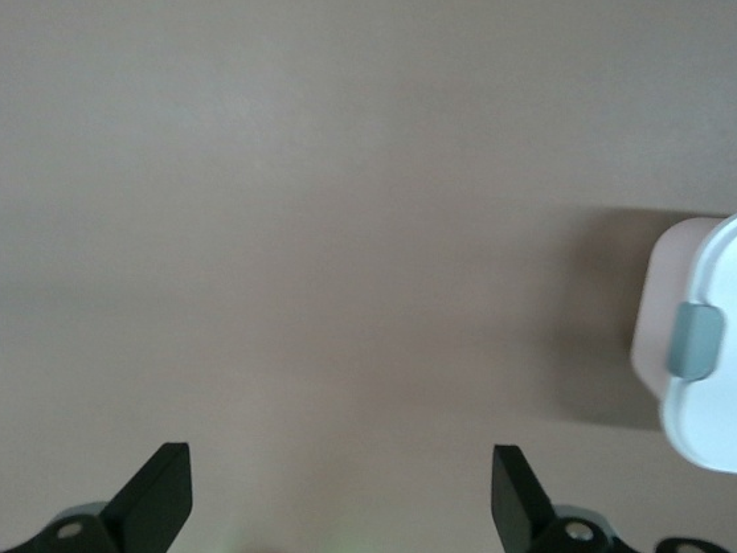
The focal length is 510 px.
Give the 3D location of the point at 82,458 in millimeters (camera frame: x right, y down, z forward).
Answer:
(-369, 235, 660)

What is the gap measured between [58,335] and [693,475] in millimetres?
789

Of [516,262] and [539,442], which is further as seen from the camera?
[539,442]

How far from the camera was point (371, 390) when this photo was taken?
0.614 m

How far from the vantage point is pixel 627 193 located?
55.0 cm

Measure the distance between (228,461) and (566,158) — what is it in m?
0.540

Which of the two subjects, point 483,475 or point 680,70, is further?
point 483,475

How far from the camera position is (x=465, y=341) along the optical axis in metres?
0.594

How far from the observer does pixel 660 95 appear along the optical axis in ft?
1.738

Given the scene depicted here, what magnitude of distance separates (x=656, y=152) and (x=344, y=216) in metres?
0.342

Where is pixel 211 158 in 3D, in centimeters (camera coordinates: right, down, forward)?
(-17.6, -13.2, 57.5)

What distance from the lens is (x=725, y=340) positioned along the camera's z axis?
42.2 cm

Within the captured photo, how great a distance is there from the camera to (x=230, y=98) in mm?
561

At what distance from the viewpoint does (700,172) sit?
21.29 inches

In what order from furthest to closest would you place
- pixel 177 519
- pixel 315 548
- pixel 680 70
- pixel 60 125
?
1. pixel 315 548
2. pixel 60 125
3. pixel 680 70
4. pixel 177 519

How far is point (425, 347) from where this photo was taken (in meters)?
0.599

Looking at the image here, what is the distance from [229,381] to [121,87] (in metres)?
0.358

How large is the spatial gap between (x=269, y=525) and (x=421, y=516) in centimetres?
19.7

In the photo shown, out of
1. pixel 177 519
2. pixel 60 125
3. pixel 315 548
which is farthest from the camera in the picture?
pixel 315 548

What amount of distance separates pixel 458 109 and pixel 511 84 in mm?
60

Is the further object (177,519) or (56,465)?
(56,465)

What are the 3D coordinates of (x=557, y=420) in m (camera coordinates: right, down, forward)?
(0.225, 0.171, 0.604)

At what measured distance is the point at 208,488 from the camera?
25.78 inches
